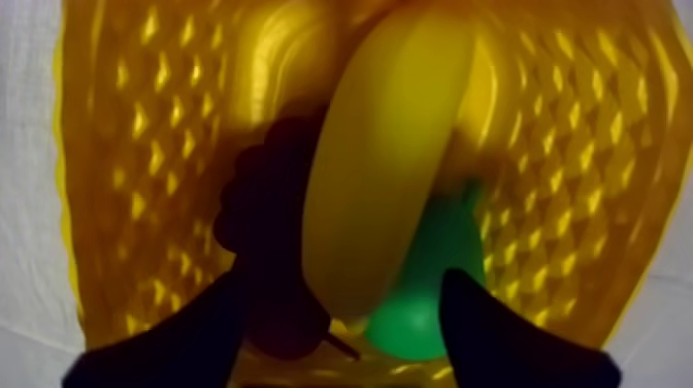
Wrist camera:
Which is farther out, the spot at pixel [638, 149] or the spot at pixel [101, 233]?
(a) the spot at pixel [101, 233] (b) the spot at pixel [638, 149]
b
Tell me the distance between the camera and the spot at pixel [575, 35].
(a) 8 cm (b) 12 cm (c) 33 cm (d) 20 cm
b
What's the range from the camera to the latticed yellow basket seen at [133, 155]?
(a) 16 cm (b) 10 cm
b
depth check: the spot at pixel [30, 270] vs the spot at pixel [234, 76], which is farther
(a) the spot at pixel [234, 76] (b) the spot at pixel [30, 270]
b
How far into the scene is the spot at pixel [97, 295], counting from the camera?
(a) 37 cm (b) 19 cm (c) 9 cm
c
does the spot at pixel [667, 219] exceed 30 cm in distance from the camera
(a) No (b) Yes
a
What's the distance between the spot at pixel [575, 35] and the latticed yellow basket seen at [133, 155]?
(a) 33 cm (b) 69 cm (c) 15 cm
c
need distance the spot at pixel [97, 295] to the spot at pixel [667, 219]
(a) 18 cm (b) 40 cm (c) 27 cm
a
